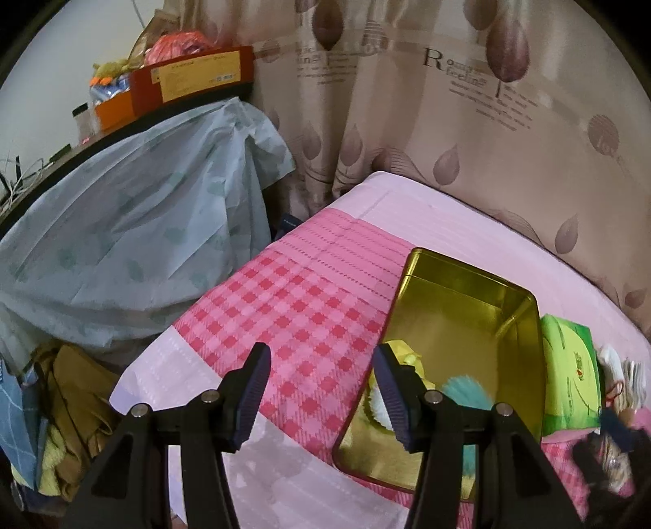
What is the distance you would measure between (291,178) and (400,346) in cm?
65.5

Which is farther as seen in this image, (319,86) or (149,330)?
(149,330)

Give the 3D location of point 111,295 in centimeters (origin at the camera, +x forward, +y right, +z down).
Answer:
(46.9, -53.6, 3.7)

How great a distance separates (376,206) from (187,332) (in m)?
0.34

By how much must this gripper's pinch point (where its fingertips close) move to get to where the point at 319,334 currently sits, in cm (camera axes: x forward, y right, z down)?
(11.8, -0.2, 1.9)

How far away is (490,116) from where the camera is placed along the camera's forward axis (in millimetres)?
295

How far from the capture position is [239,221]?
699 millimetres

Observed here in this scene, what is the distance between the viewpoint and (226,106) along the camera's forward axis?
508 millimetres

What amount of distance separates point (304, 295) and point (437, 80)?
0.45 metres

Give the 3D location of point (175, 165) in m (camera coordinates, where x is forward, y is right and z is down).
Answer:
(0.497, -0.362, -0.288)

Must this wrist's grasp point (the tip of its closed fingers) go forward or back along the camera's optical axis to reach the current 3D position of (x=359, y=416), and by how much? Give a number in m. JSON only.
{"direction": "forward", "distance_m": 0.052}

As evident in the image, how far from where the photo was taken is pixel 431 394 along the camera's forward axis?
76 millimetres

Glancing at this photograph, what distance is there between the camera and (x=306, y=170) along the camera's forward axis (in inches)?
21.70

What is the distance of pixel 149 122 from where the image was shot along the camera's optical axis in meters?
0.39

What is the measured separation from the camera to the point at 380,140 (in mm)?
469

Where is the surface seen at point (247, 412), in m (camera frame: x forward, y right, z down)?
(0.079, -0.027, 0.048)

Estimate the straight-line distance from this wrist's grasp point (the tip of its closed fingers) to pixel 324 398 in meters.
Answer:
0.10

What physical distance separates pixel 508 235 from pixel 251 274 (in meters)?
0.46

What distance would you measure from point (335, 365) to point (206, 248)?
1.766ft

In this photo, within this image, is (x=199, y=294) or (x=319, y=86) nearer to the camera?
(x=319, y=86)

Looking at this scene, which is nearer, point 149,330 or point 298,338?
point 298,338

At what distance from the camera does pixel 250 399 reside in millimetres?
84

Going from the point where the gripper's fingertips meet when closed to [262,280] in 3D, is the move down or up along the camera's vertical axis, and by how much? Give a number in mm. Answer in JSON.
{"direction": "up", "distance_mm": 35}

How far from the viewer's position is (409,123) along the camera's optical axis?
1.354 feet

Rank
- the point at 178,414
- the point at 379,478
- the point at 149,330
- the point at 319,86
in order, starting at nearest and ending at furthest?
the point at 178,414 < the point at 379,478 < the point at 319,86 < the point at 149,330

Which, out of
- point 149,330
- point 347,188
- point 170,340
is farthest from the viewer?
point 149,330

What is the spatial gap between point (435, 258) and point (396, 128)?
1.127 feet
